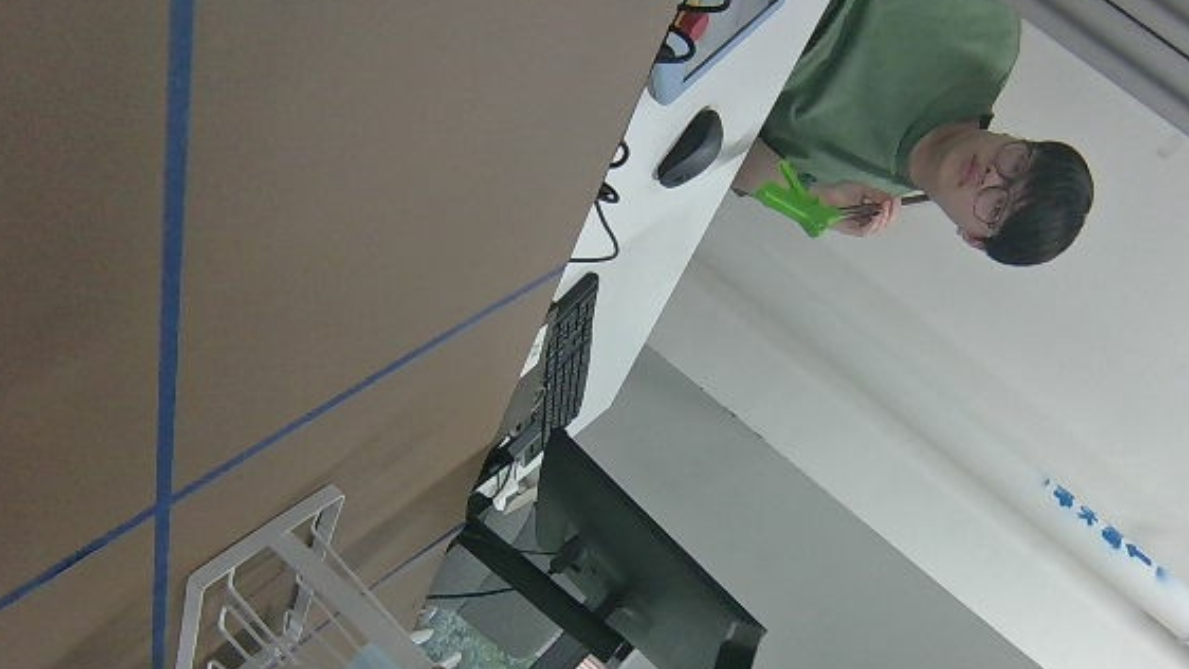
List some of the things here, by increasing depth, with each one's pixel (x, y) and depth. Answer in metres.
- black computer mouse: [697, 147], 1.185 m
- black keyboard: [570, 331], 1.276 m

